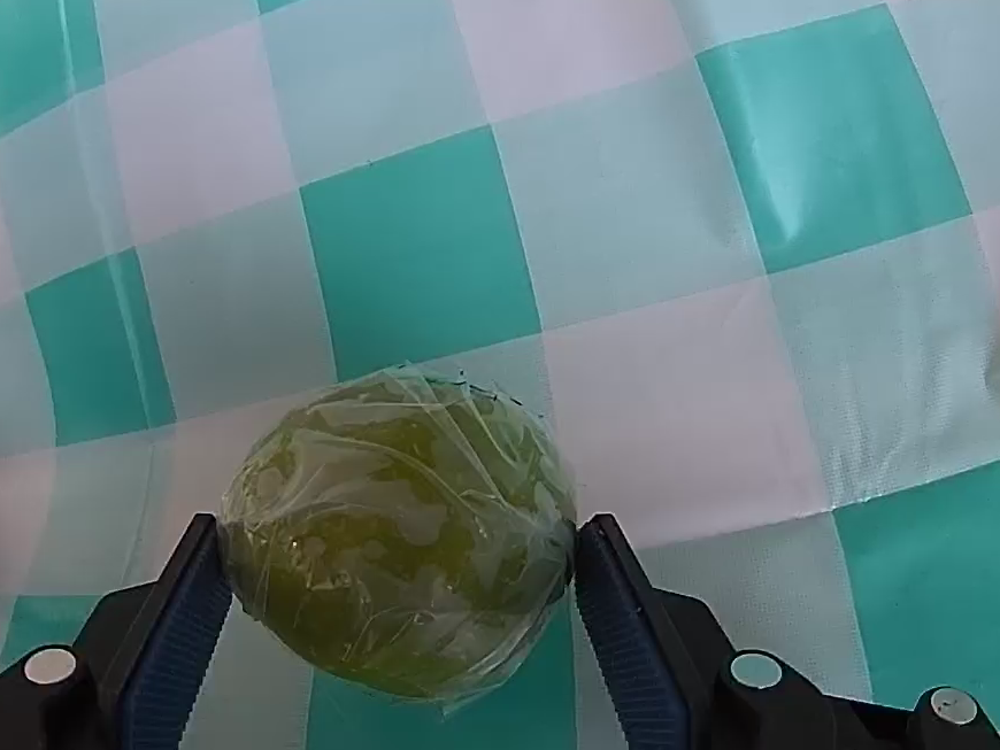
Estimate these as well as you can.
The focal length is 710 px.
The green fruit at pixel <395, 523> — how wide is it in reality? I need it in cm.
5.4 centimetres

In this image, which is closer: the teal checked cloth at pixel <804, 82> or the green fruit at pixel <395, 523>?
the green fruit

